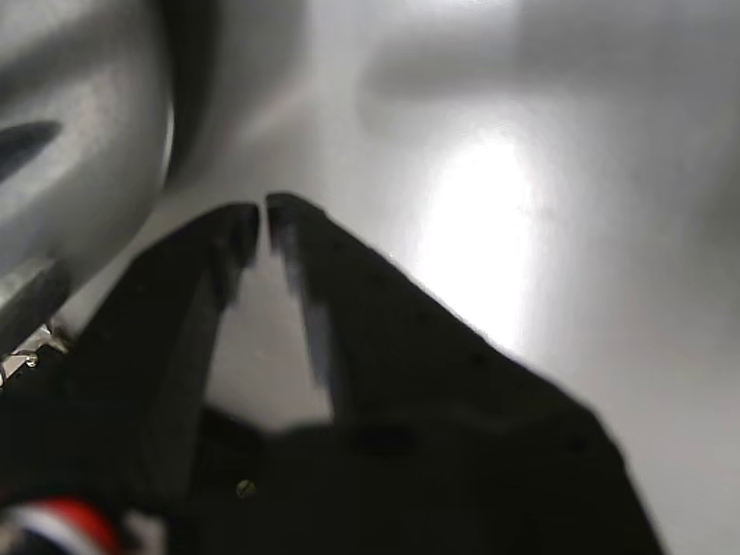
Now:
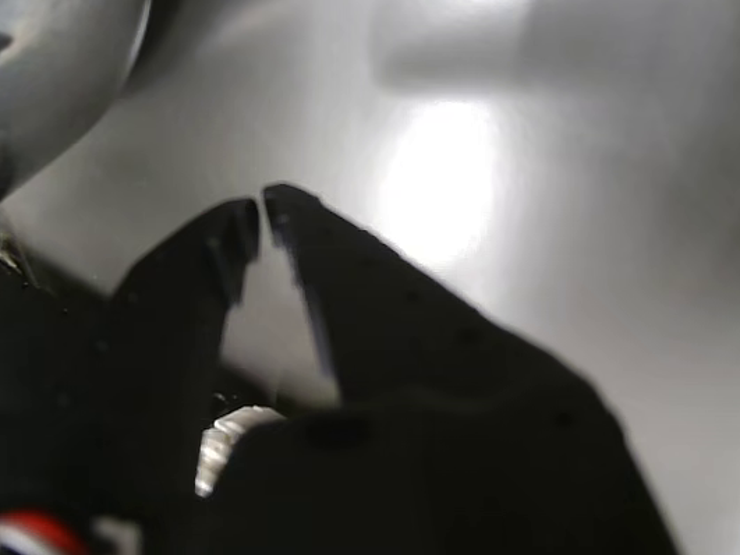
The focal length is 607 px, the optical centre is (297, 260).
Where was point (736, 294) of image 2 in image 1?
[725, 346]
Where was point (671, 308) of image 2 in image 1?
[666, 365]
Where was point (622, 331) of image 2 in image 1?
[625, 388]
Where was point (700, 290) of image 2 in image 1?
[691, 347]
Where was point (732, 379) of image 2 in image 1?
[732, 420]
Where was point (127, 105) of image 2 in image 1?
[163, 211]
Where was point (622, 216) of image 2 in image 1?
[612, 290]
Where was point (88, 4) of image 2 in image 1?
[117, 139]
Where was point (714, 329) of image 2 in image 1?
[709, 379]
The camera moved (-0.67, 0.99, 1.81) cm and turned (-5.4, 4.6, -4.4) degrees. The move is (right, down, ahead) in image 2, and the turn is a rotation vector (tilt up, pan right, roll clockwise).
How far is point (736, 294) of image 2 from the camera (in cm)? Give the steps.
Same point in image 1: (725, 346)
Lens distortion: too large to triangulate
Depth by eye: about 10.7 cm
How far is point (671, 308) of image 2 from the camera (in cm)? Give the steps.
Same point in image 1: (666, 365)
Lens distortion: too large to triangulate
Depth by eye: about 12.1 cm
